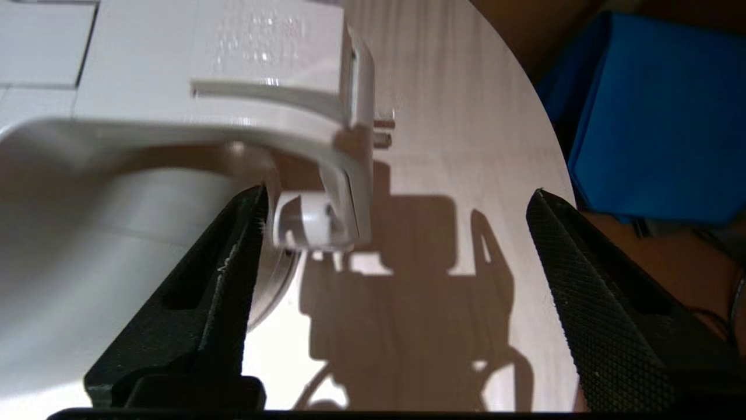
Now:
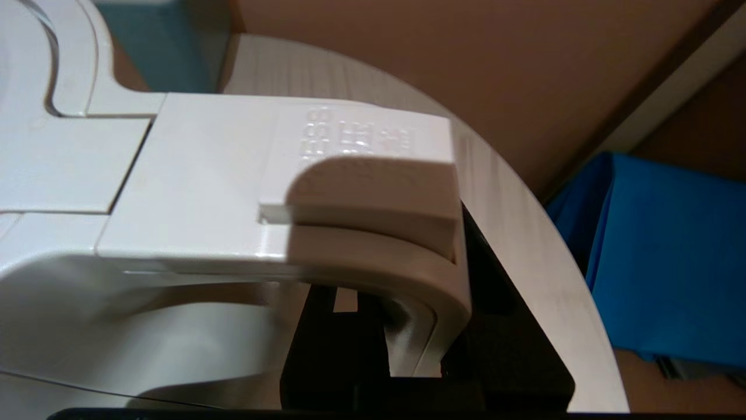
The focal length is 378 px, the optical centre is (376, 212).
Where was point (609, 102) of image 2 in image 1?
out of view
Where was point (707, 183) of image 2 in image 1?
[711, 39]
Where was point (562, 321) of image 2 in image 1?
[531, 174]
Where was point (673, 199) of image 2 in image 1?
[671, 59]
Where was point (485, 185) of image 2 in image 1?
[467, 46]
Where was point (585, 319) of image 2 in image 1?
[554, 171]
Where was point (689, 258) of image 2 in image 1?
[677, 121]
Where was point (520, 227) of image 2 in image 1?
[499, 88]
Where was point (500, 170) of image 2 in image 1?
[483, 29]
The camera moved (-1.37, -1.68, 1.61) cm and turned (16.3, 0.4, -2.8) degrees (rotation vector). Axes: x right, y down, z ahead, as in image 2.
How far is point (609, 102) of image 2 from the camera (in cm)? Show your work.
Match in image 1: out of view, so can't triangulate
Estimated depth ≈ 49.8 cm
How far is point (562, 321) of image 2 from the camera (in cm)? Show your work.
Match in image 1: (531, 174)
Lens distortion: small
Without the rotation = (531, 174) rotated by (-16.3, -0.4, 2.8) degrees = (529, 290)
Shift in x = 529 - 562 = -33 px
Pixels from centre = 529 - 376 = 153 px
Depth = (focal length × move right - pixels from centre × move ahead) / shift = (378 × (-1.37) - 153 × 1.61) / (-33) = (-517.86 - 246.33) / (-33) = -764.19 / (-33) = 23.2 cm
